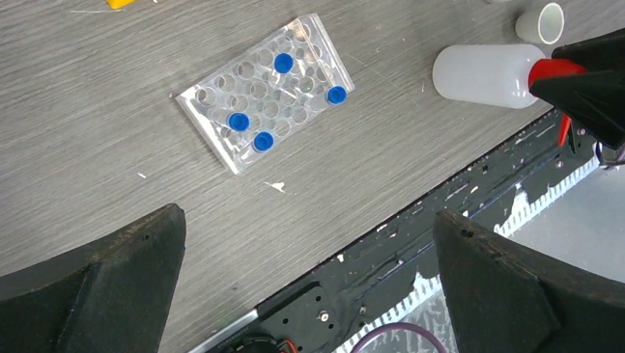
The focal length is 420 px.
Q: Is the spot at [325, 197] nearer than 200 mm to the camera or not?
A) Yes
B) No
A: B)
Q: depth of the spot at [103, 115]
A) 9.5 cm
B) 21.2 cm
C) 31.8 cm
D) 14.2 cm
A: C)
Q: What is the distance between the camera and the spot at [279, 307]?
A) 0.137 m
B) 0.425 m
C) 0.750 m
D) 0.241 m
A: B)
